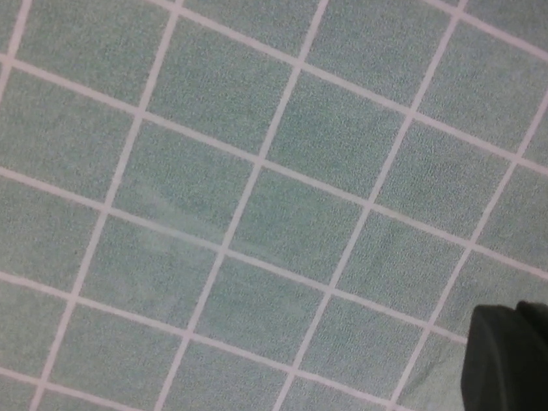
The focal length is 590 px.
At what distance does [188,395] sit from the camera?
0.866 ft

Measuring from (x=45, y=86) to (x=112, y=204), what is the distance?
0.052 m

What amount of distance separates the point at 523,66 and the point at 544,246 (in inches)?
3.15

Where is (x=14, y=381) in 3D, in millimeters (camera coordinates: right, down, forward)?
(-111, 76, 256)

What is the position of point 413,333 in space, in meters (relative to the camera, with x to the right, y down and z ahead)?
(0.063, 0.058, 0.265)

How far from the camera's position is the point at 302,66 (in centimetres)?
23.3

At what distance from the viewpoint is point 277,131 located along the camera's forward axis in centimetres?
23.9

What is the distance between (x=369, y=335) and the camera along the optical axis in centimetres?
26.4

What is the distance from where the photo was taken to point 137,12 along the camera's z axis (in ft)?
0.733

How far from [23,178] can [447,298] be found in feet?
0.613

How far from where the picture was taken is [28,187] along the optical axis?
0.237 m

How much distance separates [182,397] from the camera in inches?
10.39

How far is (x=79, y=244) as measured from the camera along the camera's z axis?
0.801 ft

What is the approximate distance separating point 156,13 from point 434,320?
6.92 inches

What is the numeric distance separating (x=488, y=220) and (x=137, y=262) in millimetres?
152

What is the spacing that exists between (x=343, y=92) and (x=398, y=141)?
31 millimetres

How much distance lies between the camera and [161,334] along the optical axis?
0.256 m

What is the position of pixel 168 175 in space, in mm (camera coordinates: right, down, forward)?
(-43, -12, 240)
